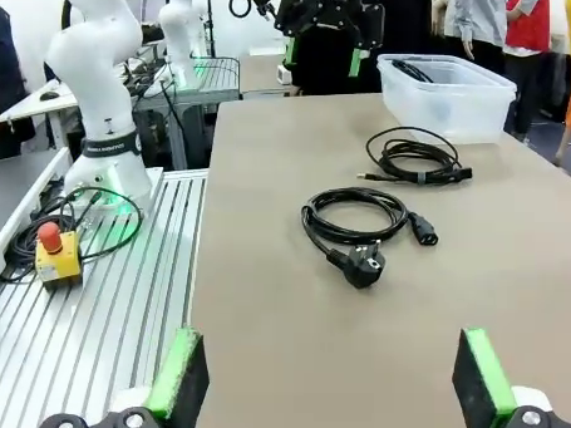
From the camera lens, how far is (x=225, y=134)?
2.929 ft

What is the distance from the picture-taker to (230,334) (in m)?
0.398

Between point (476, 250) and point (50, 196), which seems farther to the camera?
point (50, 196)

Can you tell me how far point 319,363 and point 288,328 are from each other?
0.052 m

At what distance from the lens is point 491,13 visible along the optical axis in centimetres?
181.5

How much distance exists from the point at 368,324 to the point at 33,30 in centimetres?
360.0

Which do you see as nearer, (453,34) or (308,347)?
(308,347)

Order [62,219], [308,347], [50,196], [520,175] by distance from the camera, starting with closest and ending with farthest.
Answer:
1. [308,347]
2. [520,175]
3. [62,219]
4. [50,196]

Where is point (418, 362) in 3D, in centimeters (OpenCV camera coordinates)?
(11.1, 12.4, 35.3)

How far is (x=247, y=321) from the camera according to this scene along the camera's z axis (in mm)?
412

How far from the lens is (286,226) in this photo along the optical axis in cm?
56.2

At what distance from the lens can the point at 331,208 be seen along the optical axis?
0.595m

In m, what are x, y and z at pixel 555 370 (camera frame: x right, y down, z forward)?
(0.229, 0.134, 0.321)

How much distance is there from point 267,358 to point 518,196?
1.494ft

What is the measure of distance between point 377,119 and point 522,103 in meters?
2.861

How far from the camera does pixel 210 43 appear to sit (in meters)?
3.323

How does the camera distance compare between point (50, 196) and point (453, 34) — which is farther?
point (453, 34)

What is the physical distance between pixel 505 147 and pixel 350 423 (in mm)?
665

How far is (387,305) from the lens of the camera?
0.420m

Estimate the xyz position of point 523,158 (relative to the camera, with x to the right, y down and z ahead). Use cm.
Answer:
(42.7, -10.2, 73.0)

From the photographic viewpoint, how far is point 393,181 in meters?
0.650

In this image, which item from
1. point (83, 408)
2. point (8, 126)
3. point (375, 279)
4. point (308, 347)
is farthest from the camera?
point (8, 126)

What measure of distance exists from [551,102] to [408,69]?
3594mm
